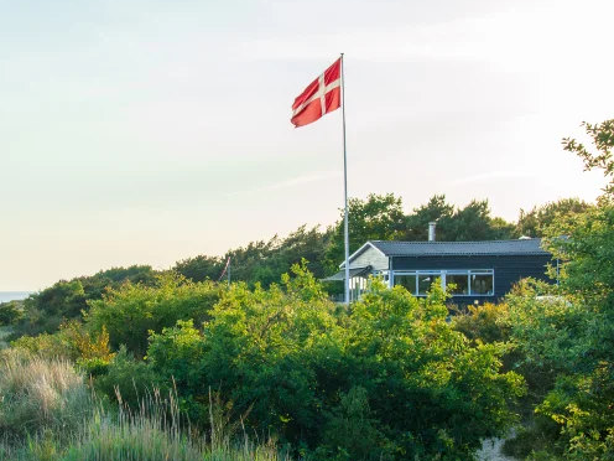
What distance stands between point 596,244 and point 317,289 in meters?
4.09

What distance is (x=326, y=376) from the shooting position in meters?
9.60

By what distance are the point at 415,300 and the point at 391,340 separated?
97 cm

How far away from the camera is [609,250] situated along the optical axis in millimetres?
8023

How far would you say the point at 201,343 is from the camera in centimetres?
985

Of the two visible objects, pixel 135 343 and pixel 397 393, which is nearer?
pixel 397 393

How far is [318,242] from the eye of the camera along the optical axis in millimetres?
64411

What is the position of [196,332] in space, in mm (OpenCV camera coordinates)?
(-1631, 1505, 10272)

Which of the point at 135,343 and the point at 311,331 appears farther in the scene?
the point at 135,343

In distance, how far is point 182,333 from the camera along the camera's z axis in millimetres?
10029

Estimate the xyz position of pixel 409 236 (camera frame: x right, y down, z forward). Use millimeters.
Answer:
(8349, 509, 59755)

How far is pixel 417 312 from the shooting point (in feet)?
34.7

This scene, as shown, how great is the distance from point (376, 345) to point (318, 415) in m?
1.28

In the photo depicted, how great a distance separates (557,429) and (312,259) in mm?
48865

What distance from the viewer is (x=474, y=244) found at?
1481 inches

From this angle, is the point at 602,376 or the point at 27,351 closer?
the point at 602,376

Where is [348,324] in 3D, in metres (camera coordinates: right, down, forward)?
(0.64, 1.47, 11.13)

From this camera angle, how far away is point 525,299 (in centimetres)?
918

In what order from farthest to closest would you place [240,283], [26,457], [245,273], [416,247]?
[245,273], [416,247], [240,283], [26,457]

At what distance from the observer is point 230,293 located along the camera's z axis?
11.0 meters

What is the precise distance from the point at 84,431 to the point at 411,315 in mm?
4848

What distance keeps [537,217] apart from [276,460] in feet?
186

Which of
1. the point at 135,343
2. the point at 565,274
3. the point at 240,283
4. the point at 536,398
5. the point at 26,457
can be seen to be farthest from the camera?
the point at 135,343
